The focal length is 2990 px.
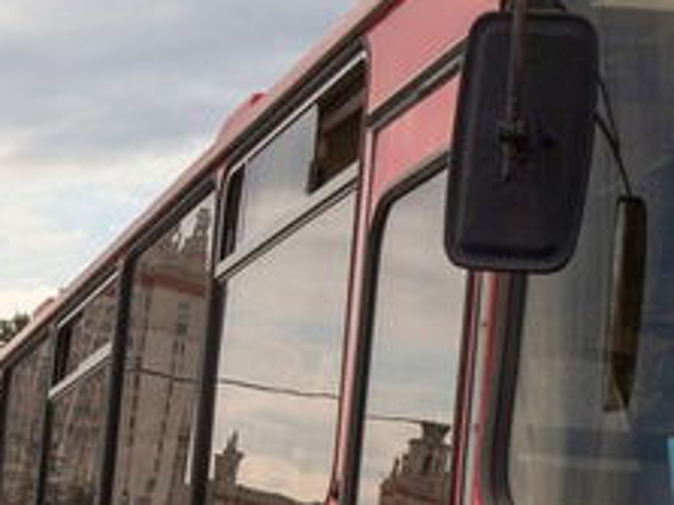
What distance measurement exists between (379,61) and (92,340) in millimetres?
3758

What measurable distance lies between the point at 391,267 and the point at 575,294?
28.1 inches

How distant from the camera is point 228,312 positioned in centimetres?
730

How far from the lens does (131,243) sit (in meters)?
9.01

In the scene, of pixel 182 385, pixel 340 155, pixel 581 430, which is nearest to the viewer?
pixel 581 430

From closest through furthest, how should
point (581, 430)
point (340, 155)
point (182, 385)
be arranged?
1. point (581, 430)
2. point (340, 155)
3. point (182, 385)

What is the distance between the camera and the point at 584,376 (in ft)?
16.7

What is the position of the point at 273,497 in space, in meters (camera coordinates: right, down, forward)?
(-0.14, 0.53, 6.55)

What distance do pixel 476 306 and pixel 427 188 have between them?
0.39 m

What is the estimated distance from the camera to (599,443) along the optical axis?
5057 mm

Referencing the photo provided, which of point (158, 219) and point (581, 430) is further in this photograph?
point (158, 219)

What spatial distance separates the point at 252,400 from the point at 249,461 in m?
0.16

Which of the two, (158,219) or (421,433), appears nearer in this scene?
(421,433)

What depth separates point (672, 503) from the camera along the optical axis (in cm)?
502

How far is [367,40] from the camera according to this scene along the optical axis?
246 inches

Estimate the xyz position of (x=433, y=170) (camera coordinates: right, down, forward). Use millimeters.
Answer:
(175, -148, 5487)

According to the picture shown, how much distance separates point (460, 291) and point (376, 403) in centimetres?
55

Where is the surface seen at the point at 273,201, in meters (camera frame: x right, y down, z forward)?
(-0.15, -0.12, 7.02)

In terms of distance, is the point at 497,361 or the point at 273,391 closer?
the point at 497,361

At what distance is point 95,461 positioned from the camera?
8.97 metres

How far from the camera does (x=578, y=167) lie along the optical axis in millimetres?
4785

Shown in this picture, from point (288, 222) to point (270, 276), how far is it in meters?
0.18

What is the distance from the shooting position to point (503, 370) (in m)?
5.12
